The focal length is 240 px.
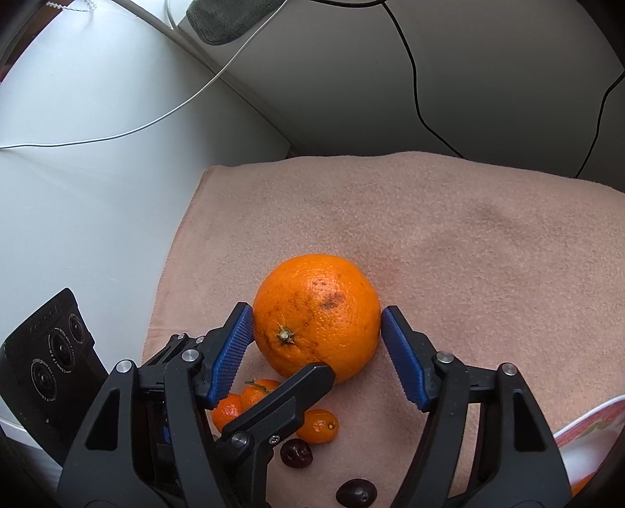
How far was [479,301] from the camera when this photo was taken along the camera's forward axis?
0.10 metres

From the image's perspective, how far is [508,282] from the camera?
3.83 inches

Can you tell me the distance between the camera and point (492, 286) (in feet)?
0.34

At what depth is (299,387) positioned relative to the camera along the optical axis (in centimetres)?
8.3

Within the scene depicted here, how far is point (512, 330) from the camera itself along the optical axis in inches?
3.48

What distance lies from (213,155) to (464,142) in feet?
1.16

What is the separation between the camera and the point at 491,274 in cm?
10.4

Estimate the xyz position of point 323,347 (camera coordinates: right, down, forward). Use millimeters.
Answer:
(4, 44, 99)

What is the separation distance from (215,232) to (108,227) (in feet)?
0.48

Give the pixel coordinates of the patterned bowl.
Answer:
(586, 430)

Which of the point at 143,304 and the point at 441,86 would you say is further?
the point at 143,304

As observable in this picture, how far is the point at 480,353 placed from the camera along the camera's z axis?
0.10 meters

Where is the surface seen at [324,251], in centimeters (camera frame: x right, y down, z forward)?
(0.8, 0.4, 16.8)

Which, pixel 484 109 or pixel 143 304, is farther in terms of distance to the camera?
pixel 143 304

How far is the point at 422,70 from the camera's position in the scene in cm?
17.8

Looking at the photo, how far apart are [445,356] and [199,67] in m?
0.42

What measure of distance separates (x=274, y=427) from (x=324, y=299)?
59 mm

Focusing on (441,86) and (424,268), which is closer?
(424,268)
